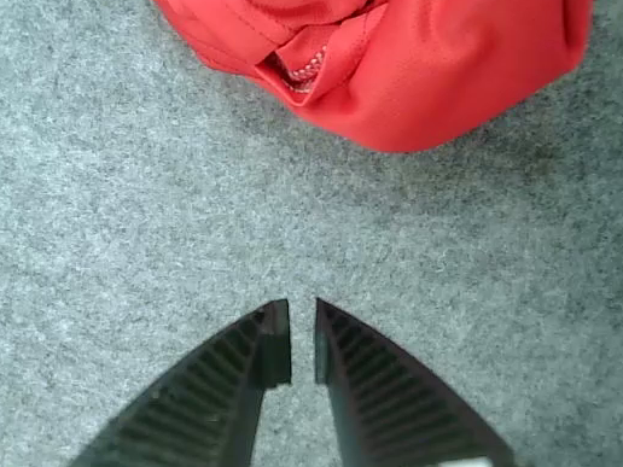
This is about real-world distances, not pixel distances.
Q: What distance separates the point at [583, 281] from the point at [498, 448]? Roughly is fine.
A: 15 cm.
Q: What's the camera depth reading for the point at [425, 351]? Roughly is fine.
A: 22 cm.
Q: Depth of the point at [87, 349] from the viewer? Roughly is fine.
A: 24 cm.
